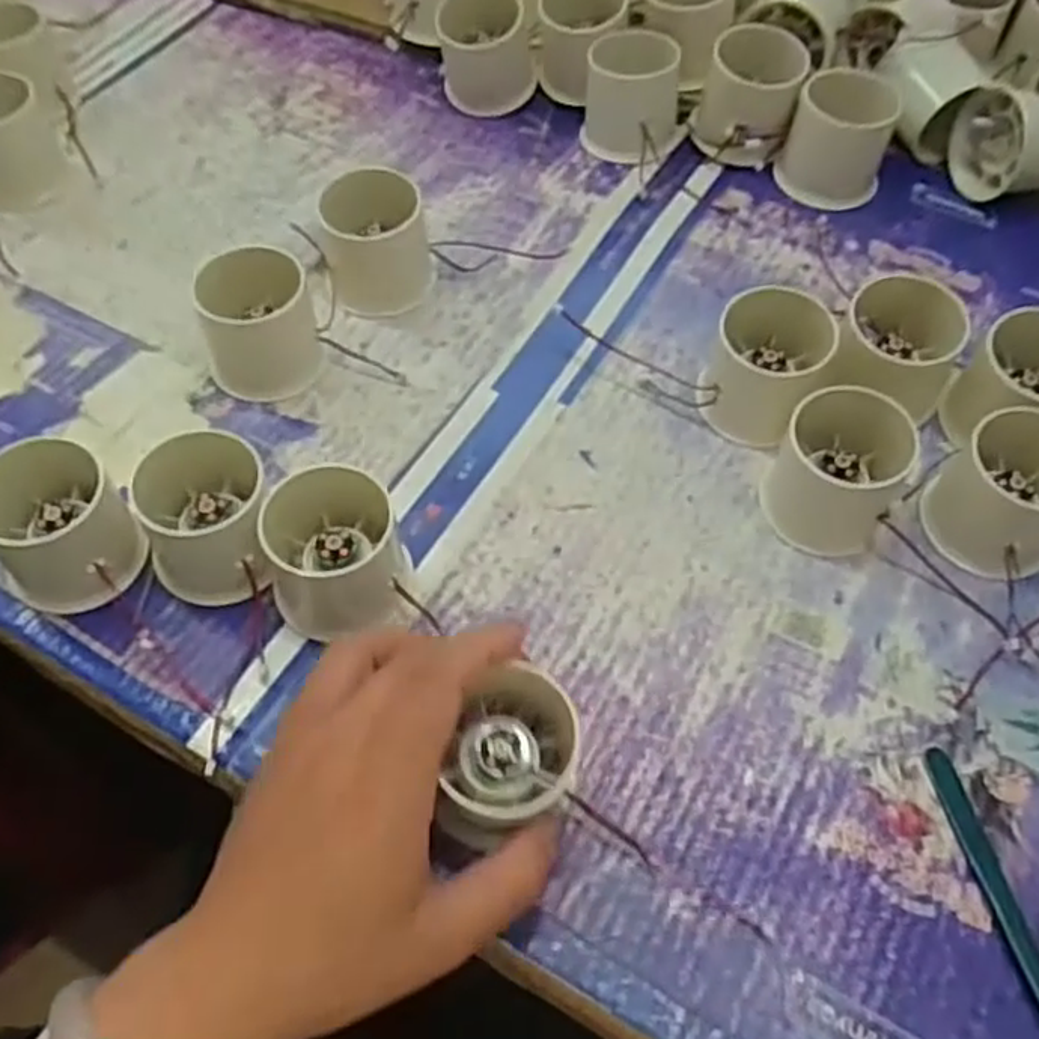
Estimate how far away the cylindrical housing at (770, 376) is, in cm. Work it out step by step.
Endpoints: (797, 290), (731, 440)
True size ≈ 7.5 cm
Apparent size = √((797 - 731)² + (440 - 290)²) = 164 px
Focal length ≈ 950 px
Depth = focal length · true size / apparent size = 950 · 7.5 / 164 = 43.4 cm
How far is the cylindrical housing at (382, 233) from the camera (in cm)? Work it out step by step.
Endpoints: (375, 167), (375, 318)
True size ≈ 7.5 cm
Apparent size = 318 - 167 = 151 px
Depth = focal length · true size / apparent size = 950 · 7.5 / 151 = 47.2 cm
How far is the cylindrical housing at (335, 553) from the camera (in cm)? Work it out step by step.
Endpoints: (304, 469), (360, 631)
True size ≈ 6.9 cm
Apparent size = √((360 - 304)² + (631 - 469)²) = 171 px
Depth = focal length · true size / apparent size = 950 · 6.9 / 171 = 38.3 cm
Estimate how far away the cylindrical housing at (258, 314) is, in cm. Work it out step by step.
Endpoints: (239, 248), (278, 401)
True size ≈ 7.4 cm
Apparent size = √((278 - 239)² + (401 - 248)²) = 158 px
Depth = focal length · true size / apparent size = 950 · 7.4 / 158 = 44.5 cm
